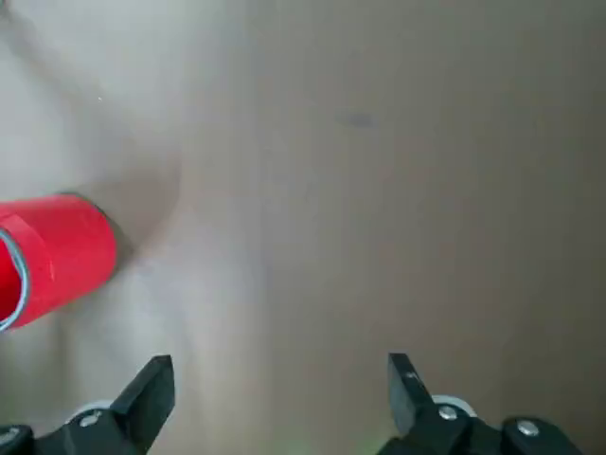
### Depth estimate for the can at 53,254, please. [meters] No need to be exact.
Estimated at 0.50 meters.

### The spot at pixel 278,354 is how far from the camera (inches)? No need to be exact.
About 27 inches.

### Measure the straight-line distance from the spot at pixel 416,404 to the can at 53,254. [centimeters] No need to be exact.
Roughly 54 centimeters in a straight line.

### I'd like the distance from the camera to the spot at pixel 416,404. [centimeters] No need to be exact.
Somewhere near 11 centimeters.

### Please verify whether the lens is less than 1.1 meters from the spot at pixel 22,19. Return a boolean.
true

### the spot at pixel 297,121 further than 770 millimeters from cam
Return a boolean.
false

